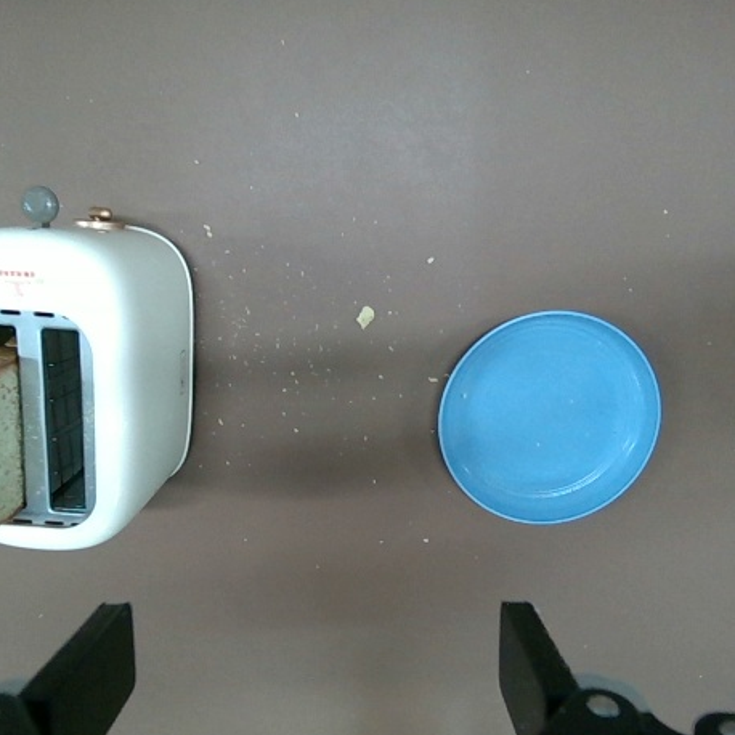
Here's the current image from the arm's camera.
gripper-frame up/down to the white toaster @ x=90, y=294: 3.8 in up
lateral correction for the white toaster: 6.3 in left
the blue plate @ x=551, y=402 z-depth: 22.3 in
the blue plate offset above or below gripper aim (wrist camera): 0.3 in up
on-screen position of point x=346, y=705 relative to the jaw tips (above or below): below
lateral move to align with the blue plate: 7.3 in right
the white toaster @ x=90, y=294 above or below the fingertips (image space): above
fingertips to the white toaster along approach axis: 9.3 in
